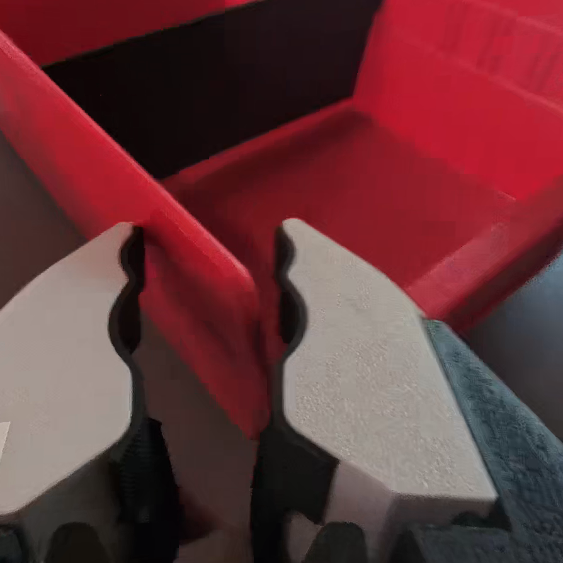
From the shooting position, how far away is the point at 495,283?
179 mm

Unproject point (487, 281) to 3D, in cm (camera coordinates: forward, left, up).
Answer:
(16.5, -6.1, 0.1)

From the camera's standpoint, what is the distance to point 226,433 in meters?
0.185

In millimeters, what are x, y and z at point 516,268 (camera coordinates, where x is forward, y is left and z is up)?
(184, -77, 5)

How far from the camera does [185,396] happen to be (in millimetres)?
191

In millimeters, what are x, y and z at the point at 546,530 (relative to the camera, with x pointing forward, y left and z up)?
(66, -30, -29)

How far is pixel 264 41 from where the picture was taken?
23.7 centimetres

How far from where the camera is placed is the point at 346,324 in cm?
9.4

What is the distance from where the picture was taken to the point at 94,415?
7.2cm

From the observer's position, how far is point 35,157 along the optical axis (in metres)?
0.216

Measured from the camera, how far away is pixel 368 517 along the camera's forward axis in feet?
0.219

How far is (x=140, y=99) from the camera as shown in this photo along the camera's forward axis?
20.9cm
